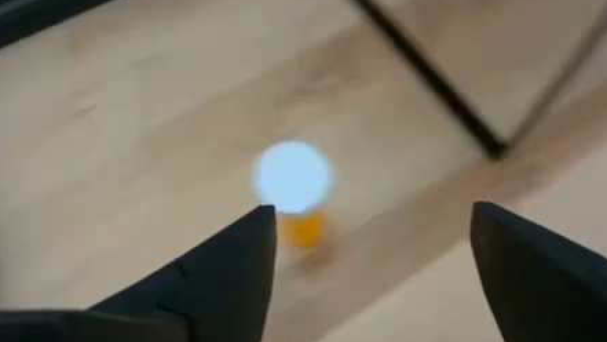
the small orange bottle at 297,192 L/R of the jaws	left
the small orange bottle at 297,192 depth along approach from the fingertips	0.040 m
